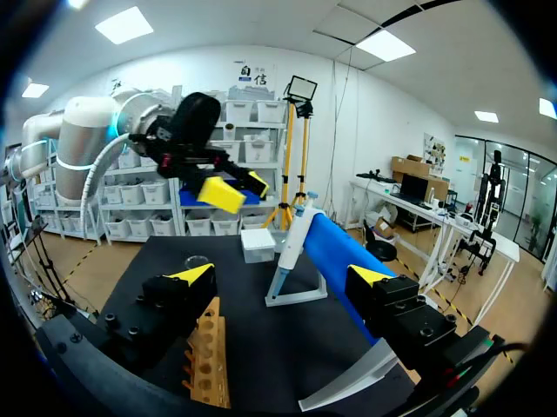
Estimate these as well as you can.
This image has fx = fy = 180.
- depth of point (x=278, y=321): 14 in
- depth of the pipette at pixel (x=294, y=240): 12 in
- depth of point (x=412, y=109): 106 in
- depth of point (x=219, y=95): 63 in
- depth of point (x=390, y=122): 104 in
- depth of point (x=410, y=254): 75 in
